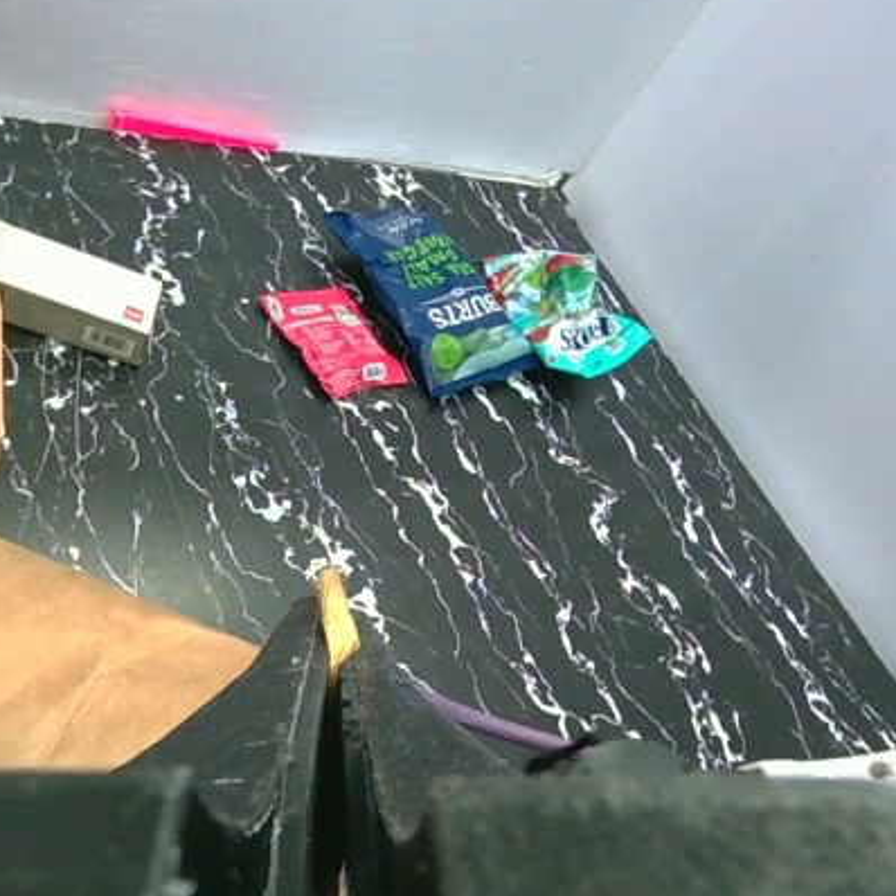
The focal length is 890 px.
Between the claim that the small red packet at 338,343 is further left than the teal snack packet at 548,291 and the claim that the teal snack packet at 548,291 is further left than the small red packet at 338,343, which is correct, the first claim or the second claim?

the first claim

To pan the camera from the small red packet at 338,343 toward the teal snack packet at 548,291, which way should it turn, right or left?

right

